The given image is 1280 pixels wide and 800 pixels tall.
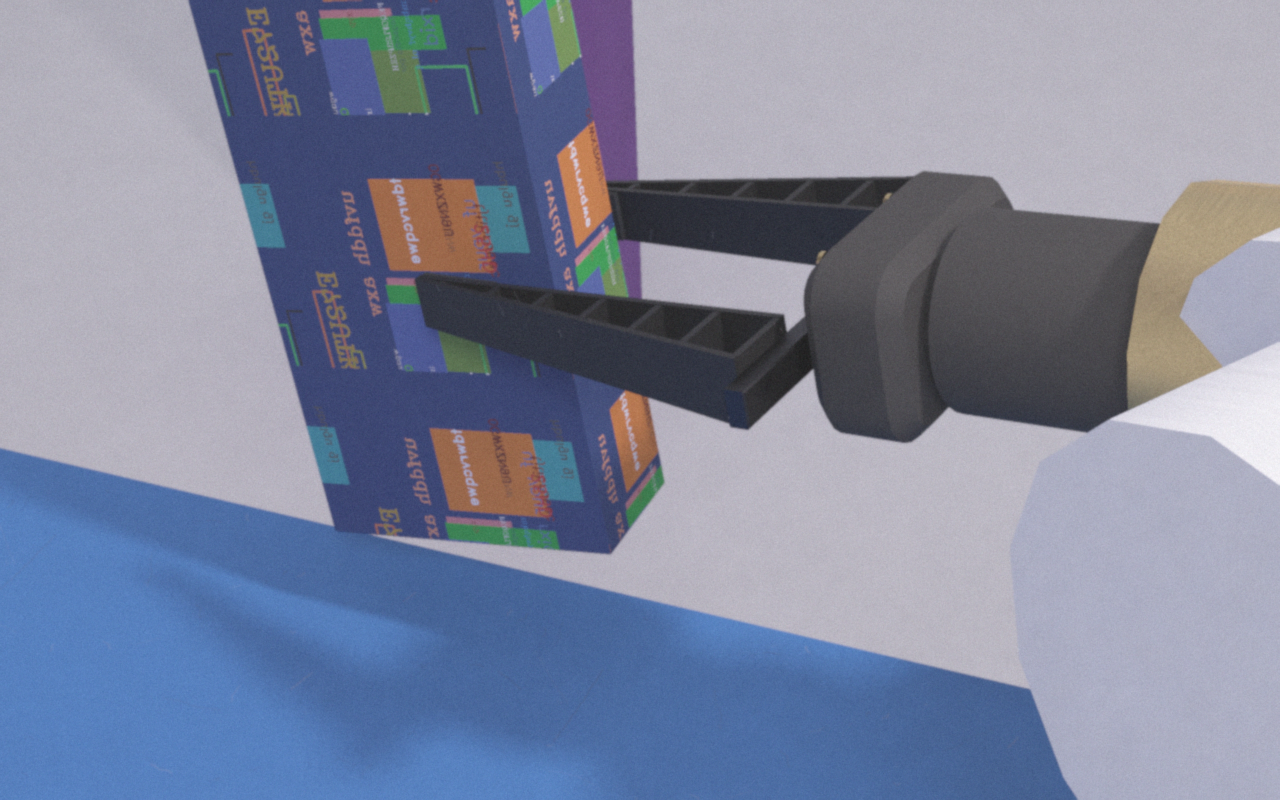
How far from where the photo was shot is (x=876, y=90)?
8.903ft

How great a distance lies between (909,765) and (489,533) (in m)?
0.139

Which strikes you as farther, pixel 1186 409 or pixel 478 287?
pixel 478 287

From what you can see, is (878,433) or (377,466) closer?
(878,433)

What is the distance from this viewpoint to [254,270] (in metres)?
2.435

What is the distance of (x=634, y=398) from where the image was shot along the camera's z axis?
66.6 centimetres

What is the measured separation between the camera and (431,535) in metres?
0.682

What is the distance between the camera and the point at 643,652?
2.285 ft

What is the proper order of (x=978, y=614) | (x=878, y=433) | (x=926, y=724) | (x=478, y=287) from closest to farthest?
(x=878, y=433) < (x=478, y=287) < (x=926, y=724) < (x=978, y=614)

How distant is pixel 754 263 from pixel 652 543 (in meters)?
0.470

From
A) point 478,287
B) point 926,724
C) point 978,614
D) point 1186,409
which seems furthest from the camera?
point 978,614

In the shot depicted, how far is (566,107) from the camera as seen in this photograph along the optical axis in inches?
24.35

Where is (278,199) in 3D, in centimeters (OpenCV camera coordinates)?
(-10.1, -5.6, 64.1)

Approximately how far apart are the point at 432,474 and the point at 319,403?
0.131ft

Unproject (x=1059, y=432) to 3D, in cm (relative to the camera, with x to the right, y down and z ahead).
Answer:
(39.8, 3.1, 216.8)

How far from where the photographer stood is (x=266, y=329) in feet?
7.693

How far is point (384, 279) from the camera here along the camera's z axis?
2.099 feet

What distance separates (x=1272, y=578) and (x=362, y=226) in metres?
0.366

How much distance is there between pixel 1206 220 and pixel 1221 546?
0.189 m

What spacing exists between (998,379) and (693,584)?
148.6 cm

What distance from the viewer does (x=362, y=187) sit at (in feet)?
2.056

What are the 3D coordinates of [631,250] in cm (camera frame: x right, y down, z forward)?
(-0.9, -14.9, 228.3)

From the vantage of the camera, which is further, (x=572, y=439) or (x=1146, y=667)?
(x=572, y=439)
